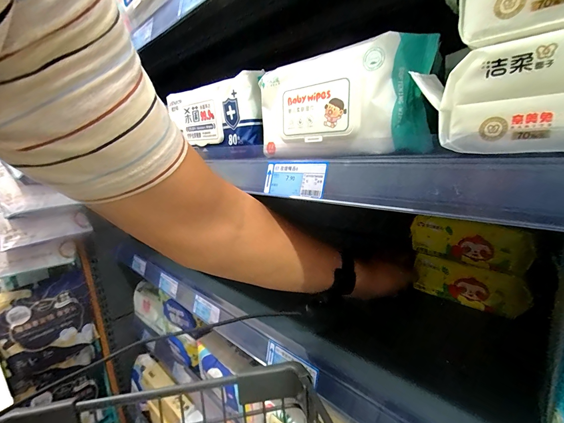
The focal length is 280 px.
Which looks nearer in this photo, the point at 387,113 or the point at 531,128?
the point at 531,128

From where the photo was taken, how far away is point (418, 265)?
1.588 ft

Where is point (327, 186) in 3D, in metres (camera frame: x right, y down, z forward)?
(0.044, -0.024, 0.271)

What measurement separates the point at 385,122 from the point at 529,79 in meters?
0.094

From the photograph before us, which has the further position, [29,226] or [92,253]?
[92,253]

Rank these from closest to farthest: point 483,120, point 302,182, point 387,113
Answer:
point 483,120
point 387,113
point 302,182

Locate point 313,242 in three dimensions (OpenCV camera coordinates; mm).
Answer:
(42, 41, 368)

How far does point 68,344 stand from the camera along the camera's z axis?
0.756 meters

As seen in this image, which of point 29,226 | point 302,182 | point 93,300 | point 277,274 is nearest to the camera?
point 302,182

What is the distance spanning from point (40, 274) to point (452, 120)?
3.253 feet

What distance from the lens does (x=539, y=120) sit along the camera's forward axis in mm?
167

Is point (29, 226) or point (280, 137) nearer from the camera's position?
point (280, 137)

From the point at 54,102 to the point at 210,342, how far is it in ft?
1.884

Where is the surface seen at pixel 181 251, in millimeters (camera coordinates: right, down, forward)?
(-96, 38, 268)

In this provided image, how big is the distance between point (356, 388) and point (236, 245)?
20.7cm

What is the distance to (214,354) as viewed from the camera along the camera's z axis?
0.590 metres

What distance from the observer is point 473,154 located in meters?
0.193

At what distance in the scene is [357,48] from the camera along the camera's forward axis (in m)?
0.252

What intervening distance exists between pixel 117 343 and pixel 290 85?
99.0cm

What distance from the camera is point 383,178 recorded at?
0.770 ft

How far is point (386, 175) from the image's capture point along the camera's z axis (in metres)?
0.233

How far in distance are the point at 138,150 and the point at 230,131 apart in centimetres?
19.6

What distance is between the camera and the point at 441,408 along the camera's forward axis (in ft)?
0.925
